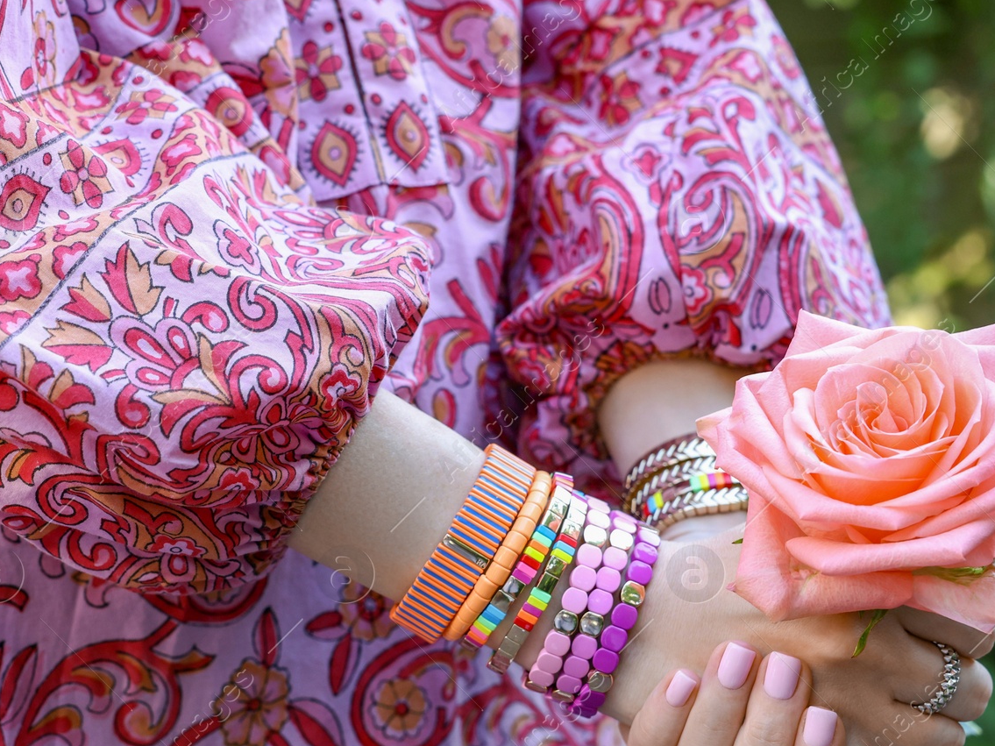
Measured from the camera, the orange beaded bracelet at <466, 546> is 0.368 m away.
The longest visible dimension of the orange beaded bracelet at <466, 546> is 0.064 m.
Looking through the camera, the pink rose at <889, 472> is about 0.326 m away.
